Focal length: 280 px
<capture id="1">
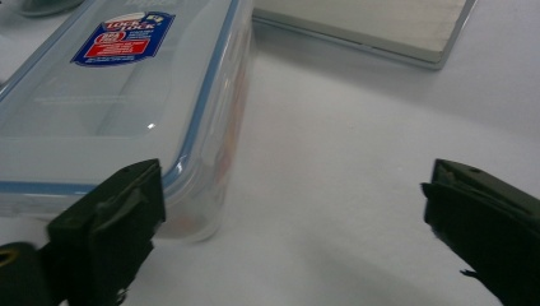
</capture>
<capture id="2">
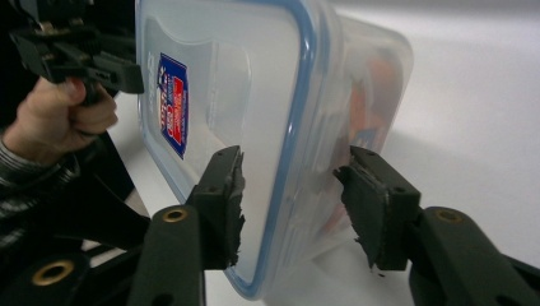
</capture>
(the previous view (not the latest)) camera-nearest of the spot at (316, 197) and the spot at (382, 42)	The spot at (316, 197).
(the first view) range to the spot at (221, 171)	0.17m.
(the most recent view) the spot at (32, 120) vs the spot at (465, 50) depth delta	0.10m.
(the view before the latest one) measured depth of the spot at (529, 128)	0.17m.
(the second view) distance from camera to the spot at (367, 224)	0.08m.
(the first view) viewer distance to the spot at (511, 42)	0.22m.
